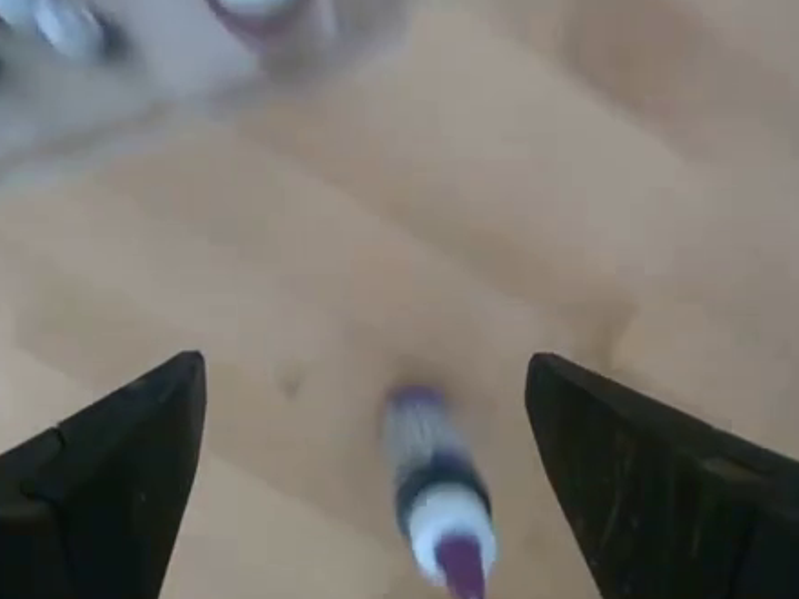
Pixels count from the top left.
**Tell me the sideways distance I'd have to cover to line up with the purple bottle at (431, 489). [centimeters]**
2.6 centimeters to the right

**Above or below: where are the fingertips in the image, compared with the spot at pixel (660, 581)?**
above

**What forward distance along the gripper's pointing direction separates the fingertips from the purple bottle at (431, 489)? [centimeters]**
about 6.8 centimeters

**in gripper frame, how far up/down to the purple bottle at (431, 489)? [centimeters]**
8.1 centimeters down

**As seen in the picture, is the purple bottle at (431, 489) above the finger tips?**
no

